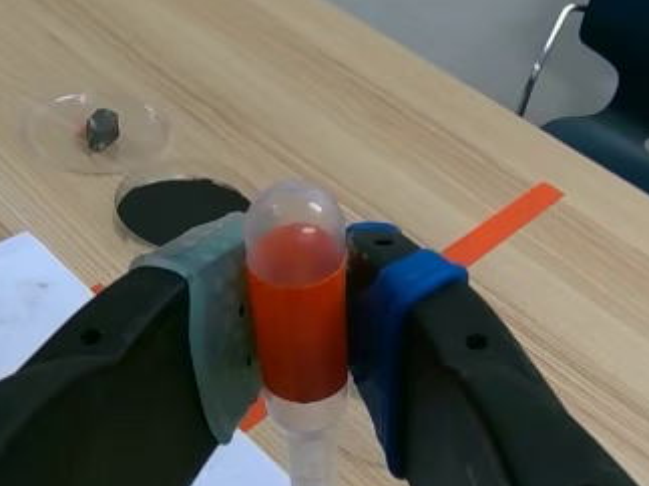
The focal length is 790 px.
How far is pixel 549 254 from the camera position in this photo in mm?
534

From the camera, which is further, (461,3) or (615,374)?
(461,3)

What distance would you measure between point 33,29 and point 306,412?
1.961ft

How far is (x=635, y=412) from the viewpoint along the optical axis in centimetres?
44.2

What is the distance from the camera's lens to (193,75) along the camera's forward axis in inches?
24.47

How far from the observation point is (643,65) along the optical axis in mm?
1143

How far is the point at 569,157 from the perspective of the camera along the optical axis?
0.63m

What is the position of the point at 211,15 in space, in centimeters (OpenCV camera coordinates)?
(-9.8, -20.1, 69.8)

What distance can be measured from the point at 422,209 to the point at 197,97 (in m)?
0.19

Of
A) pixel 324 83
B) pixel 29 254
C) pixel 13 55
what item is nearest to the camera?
pixel 29 254

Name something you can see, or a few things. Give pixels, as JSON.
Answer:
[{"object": "dropper", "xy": [298, 328]}]

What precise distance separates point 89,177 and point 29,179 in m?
0.04

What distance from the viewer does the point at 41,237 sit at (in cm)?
46.4

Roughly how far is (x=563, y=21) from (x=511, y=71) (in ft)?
0.63

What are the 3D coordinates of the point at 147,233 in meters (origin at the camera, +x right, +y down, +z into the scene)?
(-0.105, -0.006, 0.481)

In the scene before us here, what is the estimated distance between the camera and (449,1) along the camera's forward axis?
1.27 m

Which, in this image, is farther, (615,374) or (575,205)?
(575,205)

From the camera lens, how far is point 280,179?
0.54 meters
